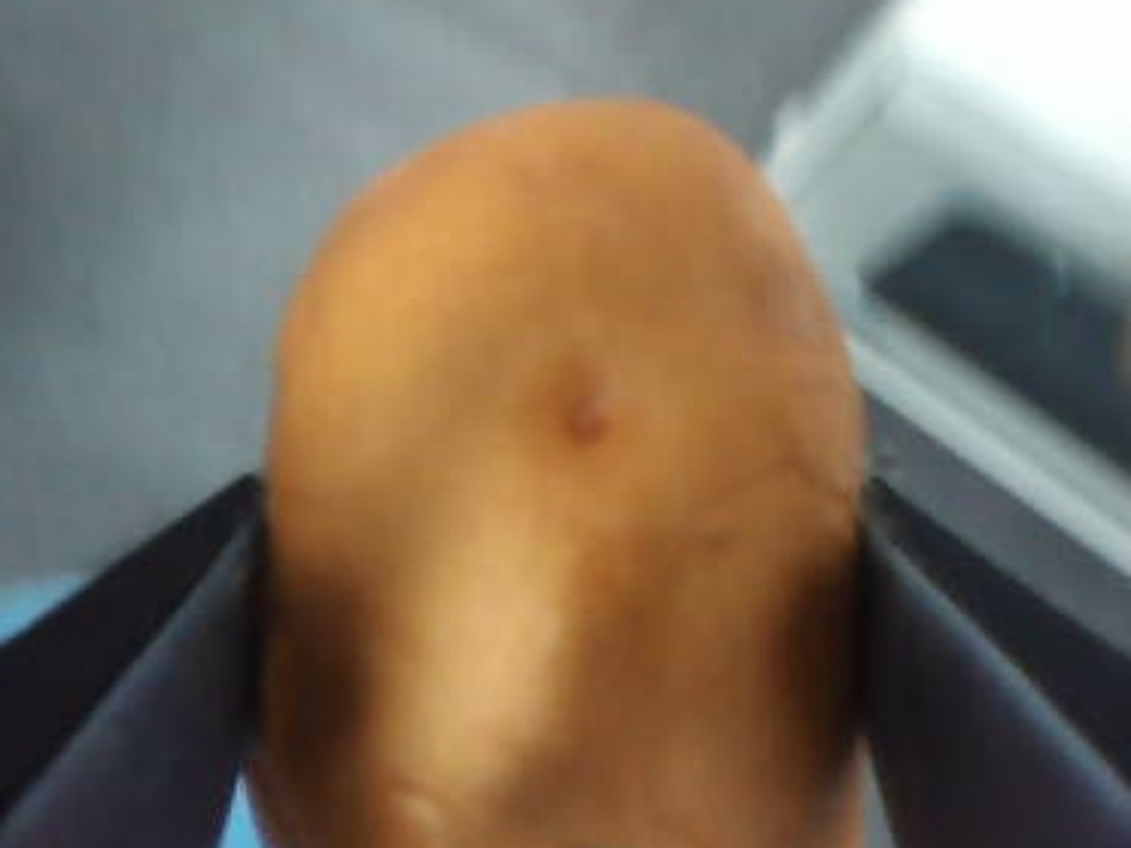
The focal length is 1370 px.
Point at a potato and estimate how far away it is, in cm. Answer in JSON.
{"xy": [563, 469], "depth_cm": 10.2}
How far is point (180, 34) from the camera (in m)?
0.48
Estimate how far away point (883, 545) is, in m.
0.12
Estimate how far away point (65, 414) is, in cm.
43.2
